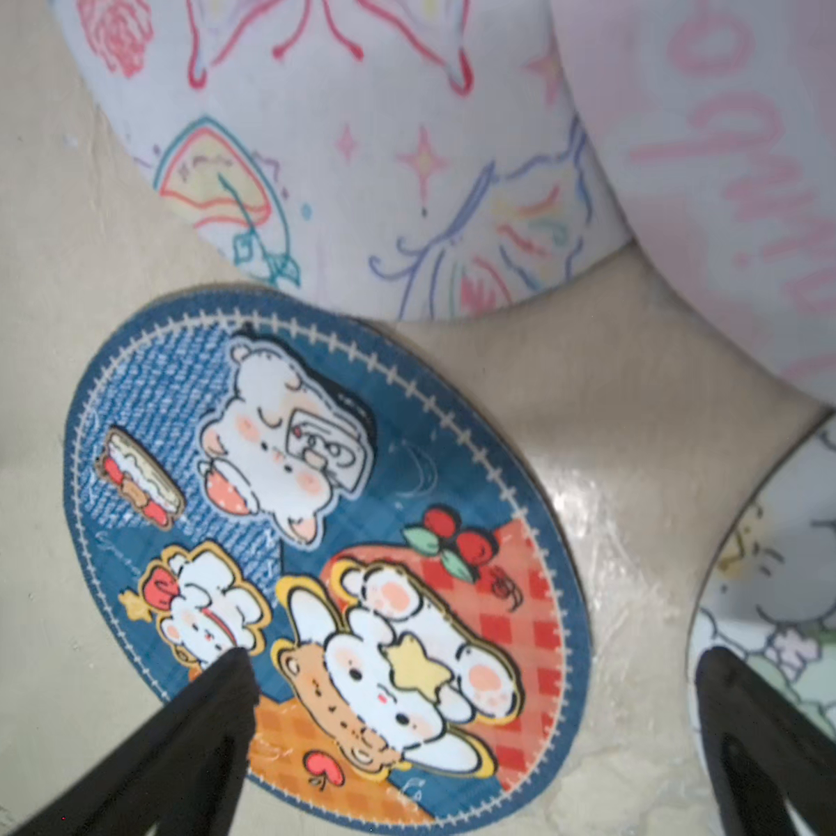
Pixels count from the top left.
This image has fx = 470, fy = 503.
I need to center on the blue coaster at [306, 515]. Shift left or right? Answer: left
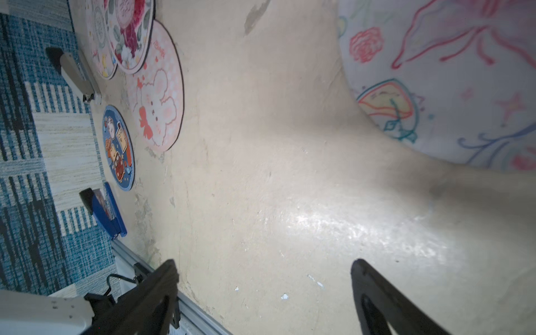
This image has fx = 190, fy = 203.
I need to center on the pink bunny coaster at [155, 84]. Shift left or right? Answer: left
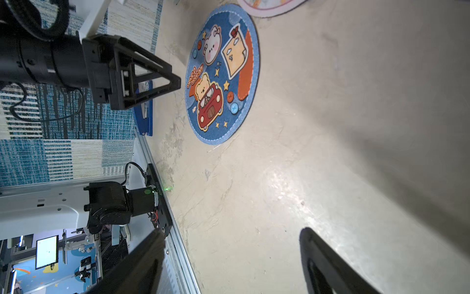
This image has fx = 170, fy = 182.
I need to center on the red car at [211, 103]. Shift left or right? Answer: left
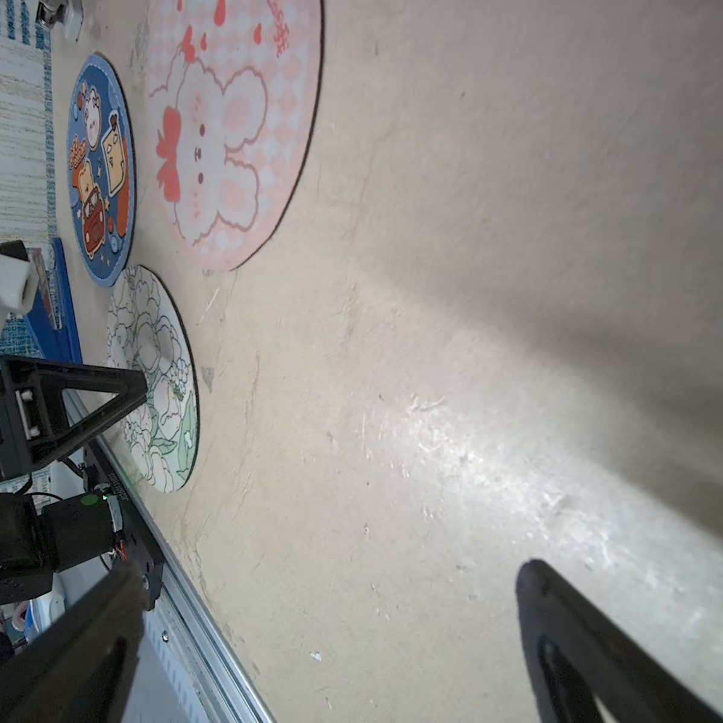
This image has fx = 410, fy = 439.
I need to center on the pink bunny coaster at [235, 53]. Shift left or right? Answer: left
